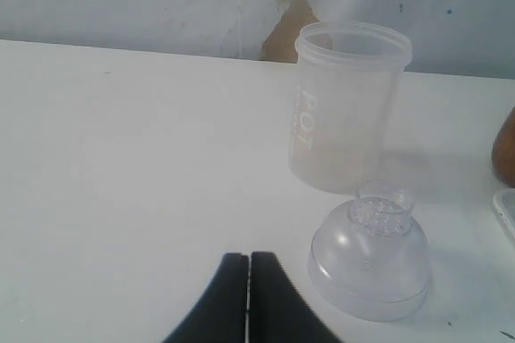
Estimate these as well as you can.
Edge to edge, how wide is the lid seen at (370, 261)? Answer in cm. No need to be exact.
Around 8 cm
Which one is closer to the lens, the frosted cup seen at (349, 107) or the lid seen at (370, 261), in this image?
The lid
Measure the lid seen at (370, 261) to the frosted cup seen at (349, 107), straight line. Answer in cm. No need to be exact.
Around 14 cm
